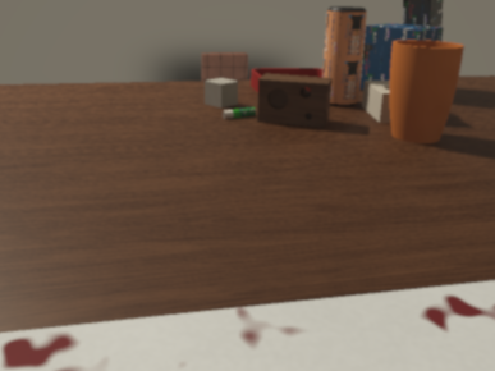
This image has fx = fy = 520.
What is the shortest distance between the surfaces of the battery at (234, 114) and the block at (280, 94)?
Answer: 8 mm
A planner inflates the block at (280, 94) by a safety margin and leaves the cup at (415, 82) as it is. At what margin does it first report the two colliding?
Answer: 69 mm
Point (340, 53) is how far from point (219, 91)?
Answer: 173 mm
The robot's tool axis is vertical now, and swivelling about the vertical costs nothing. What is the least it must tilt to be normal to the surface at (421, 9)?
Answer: 77°
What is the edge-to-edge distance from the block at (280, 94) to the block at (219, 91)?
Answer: 62 mm
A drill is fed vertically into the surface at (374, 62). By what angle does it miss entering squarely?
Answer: 90°
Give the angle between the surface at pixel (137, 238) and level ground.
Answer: 0°
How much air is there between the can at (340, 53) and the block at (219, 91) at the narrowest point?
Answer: 121 mm
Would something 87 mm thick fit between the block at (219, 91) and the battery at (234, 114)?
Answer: no
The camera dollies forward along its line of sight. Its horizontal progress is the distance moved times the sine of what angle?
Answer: 68°
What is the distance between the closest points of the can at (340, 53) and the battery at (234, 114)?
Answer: 121 mm
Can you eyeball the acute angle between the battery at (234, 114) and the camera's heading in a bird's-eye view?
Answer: 60°
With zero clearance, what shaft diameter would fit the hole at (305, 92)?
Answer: 13 mm
